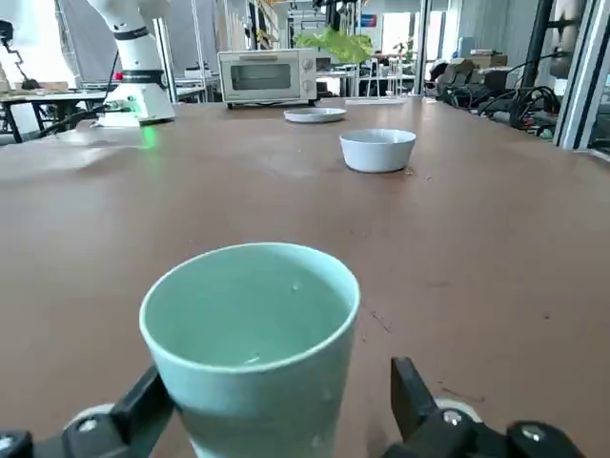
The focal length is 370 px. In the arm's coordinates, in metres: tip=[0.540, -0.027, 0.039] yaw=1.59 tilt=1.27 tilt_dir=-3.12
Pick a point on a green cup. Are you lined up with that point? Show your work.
Green cup: pixel (249, 339)
Where the gripper would land if lowered vertically: (290, 428)
Error right in the picture ≈ -0.017 m
Error up in the picture ≈ 0.009 m
Picture right, in the arm's axes = (cos(yaw), sin(yaw)) = (cos(1.59), sin(1.59)) = (-0.019, 1.000)
Picture up, in the arm's axes = (-sin(yaw), cos(yaw)) = (-1.000, -0.019)
Move = error right · picture right + error up · picture up = -0.017 · (-0.019, 1.000) + 0.009 · (-1.000, -0.019) = (-0.009, -0.017) m
Target = tip + move = (0.540, -0.027) + (-0.009, -0.017) = (0.531, -0.044) m
Distance to move = √((-0.009)² + (-0.017)²) = 0.019 m
Lined up (within 0.02 m)? 0.019 < 0.02, so yes
